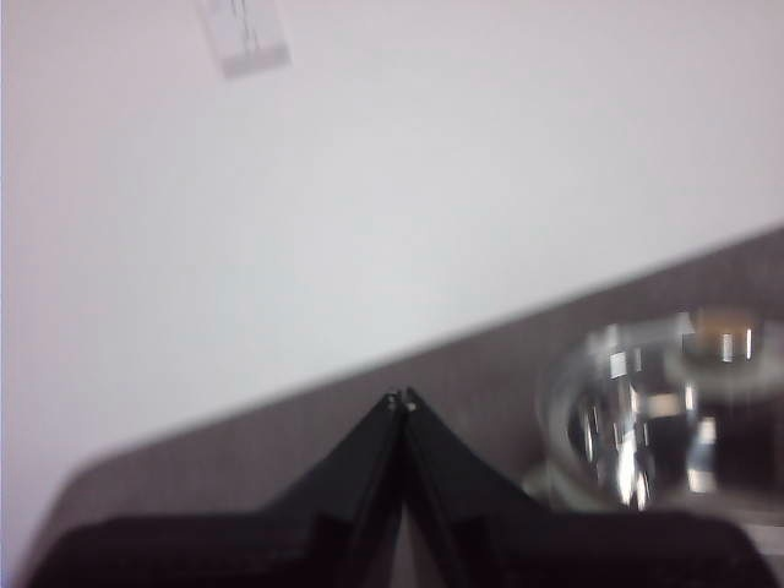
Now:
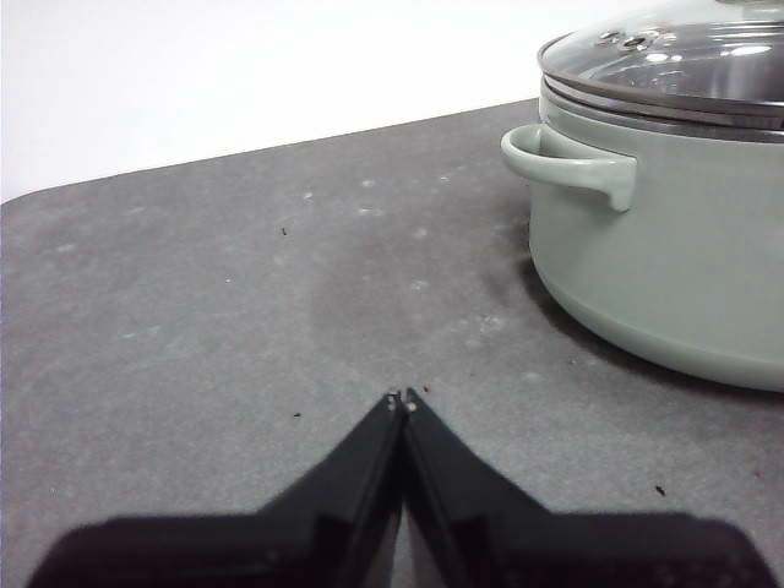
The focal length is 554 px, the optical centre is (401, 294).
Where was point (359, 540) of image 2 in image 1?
on the gripper
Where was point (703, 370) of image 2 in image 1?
out of view
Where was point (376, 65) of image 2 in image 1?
[385, 307]
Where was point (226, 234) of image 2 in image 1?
hidden
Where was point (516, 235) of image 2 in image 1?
hidden
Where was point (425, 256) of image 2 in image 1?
hidden
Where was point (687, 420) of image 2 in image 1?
out of view
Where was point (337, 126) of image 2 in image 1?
[357, 359]
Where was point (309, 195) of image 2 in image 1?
hidden
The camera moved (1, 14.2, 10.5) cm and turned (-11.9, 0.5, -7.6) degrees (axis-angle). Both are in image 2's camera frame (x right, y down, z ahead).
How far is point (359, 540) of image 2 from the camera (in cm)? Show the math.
In image 1: it moves with the camera, so can't triangulate
Depth: about 7.8 cm
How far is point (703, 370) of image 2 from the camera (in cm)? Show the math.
In image 1: out of view, so can't triangulate
Depth: about 26.4 cm
